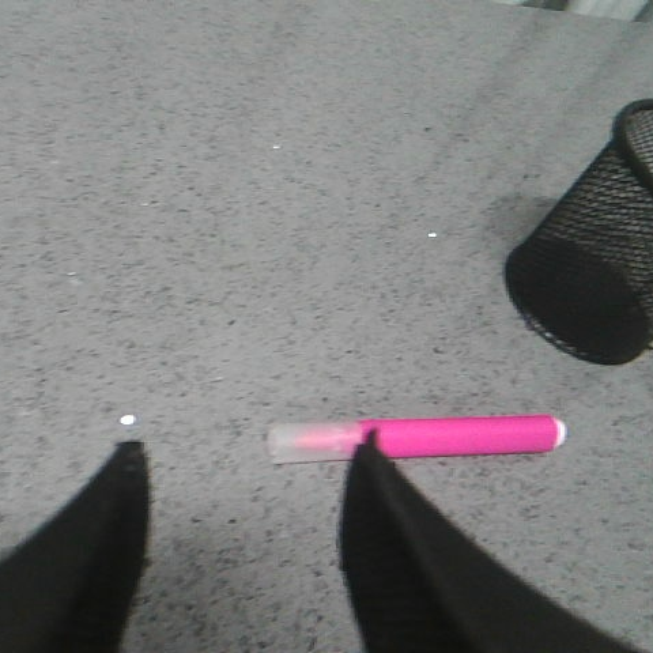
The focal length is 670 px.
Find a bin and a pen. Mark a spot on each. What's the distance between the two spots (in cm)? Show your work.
Bin: at (610, 245), depth ≈ 29.6 cm
Pen: at (416, 438), depth ≈ 26.9 cm
Difference in the image plane ≈ 12.1 cm
Depth difference = 29.6 - 26.9 = 2.7 cm
Total distance = √(difference in the image plane² + depth difference²) = √(12.1² + 2.7²) = 12.4 cm
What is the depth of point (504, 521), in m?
0.271
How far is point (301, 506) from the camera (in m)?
0.253
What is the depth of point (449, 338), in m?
0.322
